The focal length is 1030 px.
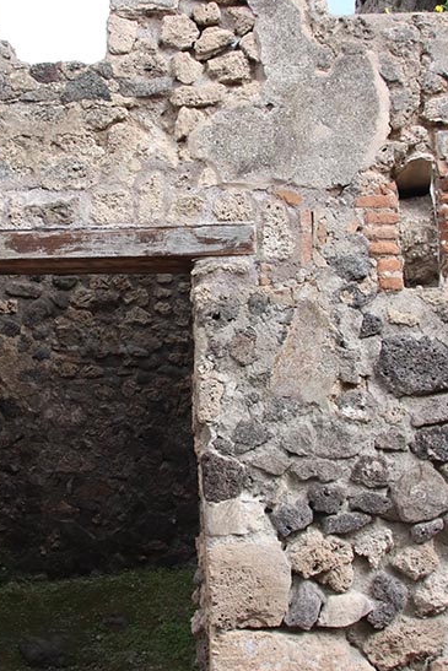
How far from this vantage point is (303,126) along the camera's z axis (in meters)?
4.09

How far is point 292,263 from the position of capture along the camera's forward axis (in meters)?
4.03

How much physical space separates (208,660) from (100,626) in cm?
209

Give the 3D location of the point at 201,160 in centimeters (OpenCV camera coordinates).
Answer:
(-9, -69, 406)

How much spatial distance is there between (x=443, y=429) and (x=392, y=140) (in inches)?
45.4

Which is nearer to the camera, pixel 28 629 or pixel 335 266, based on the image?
pixel 335 266

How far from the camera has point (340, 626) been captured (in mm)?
3887

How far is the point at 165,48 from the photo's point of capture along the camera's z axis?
4.11 metres

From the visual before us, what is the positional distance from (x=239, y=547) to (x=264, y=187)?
139 centimetres

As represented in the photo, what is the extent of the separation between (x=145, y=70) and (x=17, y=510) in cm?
367

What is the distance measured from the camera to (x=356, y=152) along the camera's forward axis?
4.09 meters

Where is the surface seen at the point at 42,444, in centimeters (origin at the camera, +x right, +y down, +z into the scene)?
(-121, 73, 686)

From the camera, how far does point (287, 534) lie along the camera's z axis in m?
3.91

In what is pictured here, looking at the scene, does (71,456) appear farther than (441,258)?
Yes

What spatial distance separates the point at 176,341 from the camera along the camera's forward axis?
703 cm

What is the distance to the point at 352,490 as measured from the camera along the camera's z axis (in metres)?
3.95

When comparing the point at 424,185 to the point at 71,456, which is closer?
the point at 424,185

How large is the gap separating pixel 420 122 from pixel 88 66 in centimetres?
134

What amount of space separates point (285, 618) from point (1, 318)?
376 centimetres

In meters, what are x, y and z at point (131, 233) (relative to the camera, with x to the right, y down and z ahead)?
(-0.36, -0.40, 3.99)

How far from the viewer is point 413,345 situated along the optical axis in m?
4.01
